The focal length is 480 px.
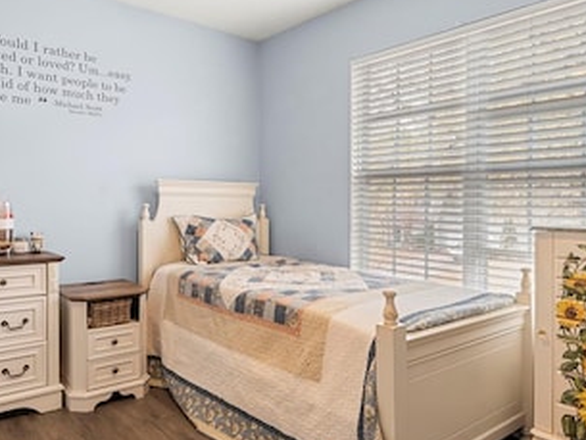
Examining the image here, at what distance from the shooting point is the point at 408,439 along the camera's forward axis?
5.42ft

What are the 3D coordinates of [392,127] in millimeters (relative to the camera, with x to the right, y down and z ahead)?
(627, -584, 3133)

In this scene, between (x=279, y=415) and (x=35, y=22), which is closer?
(x=279, y=415)

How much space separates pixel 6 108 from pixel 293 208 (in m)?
2.04

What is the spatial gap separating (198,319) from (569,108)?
212 cm

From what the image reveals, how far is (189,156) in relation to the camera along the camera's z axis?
3.67 meters

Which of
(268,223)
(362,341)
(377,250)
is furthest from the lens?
(268,223)

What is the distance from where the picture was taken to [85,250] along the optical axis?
10.3 feet

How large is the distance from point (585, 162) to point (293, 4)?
6.96 feet

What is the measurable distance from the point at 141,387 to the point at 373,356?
1.75 metres

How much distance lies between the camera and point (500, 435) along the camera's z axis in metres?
2.15

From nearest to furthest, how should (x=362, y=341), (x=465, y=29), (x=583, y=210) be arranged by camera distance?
(x=362, y=341) → (x=583, y=210) → (x=465, y=29)

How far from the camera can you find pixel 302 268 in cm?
315

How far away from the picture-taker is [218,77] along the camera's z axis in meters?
3.85

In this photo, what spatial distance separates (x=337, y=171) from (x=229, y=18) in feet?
4.63

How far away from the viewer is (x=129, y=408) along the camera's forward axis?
8.82 ft

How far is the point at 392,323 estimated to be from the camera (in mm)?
1614

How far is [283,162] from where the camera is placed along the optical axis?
3880 mm

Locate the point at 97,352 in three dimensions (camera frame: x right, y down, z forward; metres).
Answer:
(-1.12, 0.75, 2.67)

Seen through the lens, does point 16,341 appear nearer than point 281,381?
No

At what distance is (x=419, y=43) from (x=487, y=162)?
2.77 ft

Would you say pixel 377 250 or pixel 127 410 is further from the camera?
pixel 377 250

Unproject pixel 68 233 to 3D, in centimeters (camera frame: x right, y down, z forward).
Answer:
(-147, 9, 307)
